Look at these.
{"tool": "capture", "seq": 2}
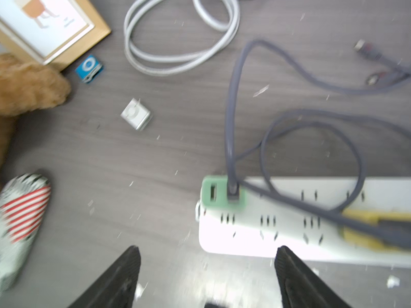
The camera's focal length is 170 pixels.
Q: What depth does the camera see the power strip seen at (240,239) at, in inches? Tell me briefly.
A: Depth: 7.0 inches.
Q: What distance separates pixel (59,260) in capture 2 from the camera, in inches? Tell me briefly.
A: Its depth is about 9.7 inches.
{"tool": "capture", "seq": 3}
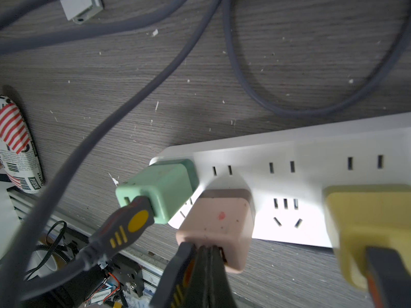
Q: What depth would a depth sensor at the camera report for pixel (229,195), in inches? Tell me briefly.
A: About 4.9 inches from the camera.
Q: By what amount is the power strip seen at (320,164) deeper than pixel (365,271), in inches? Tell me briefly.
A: Approximately 1.1 inches.
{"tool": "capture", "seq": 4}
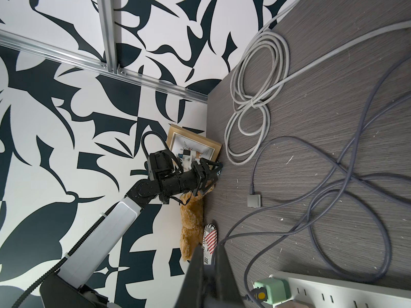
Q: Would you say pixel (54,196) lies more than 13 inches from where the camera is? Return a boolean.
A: True
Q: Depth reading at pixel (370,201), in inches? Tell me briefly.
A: I'd say 9.0 inches.
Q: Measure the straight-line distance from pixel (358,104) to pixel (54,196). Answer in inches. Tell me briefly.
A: 31.9 inches or so.
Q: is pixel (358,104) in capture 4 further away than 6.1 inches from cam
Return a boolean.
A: True
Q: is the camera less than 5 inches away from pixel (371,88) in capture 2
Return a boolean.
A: False
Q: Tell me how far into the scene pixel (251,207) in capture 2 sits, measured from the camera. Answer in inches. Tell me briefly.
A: 7.1 inches, roughly.
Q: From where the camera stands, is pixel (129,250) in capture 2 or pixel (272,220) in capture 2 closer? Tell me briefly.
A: pixel (129,250) in capture 2
